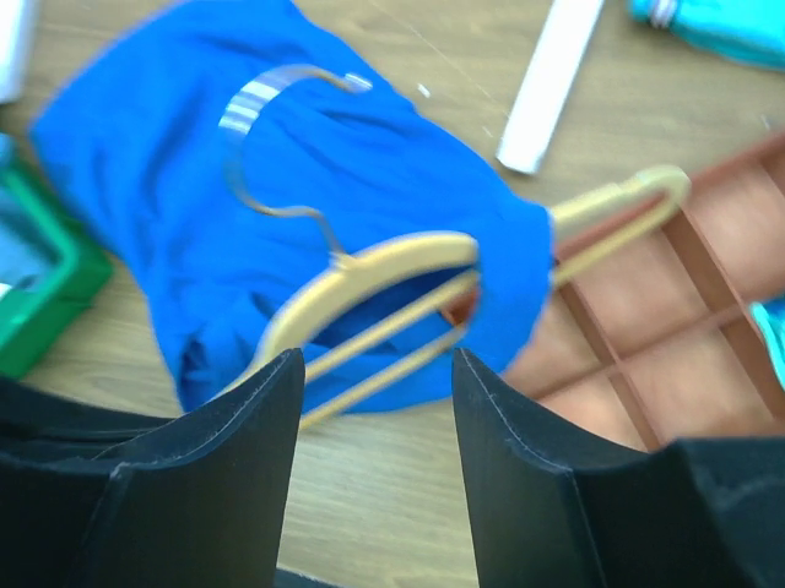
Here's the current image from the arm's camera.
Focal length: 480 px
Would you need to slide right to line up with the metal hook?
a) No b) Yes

a)

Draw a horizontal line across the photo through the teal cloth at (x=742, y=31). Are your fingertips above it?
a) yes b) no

b)

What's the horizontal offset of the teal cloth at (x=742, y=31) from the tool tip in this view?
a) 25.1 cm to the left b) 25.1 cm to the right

b)

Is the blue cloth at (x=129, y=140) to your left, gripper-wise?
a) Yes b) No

a)

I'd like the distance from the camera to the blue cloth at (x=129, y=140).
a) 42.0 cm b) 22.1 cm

a)

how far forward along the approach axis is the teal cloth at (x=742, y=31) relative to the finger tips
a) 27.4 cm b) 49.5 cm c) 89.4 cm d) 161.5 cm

a)

